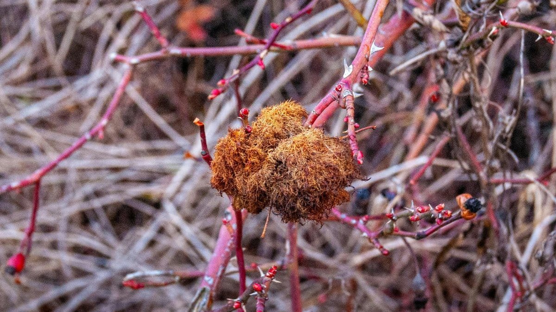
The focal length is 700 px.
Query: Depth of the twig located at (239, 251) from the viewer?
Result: Approximately 26.7 centimetres.
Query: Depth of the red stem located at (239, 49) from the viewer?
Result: Approximately 33.0 centimetres.
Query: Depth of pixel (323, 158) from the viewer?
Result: Approximately 20.9 centimetres.
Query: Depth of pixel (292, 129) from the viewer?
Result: Approximately 21.7 centimetres.
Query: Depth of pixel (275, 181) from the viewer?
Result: Approximately 21.0 centimetres.
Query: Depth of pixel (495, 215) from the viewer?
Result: Approximately 32.8 centimetres.
